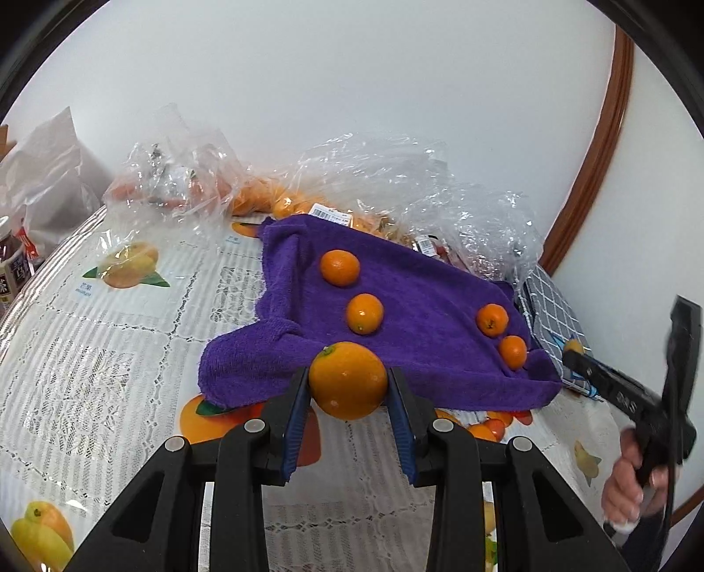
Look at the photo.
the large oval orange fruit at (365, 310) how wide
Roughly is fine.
It measures about 3 cm.
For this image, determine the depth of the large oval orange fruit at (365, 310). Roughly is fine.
I'd estimate 22 cm.
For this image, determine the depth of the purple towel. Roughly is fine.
About 27 cm from the camera.
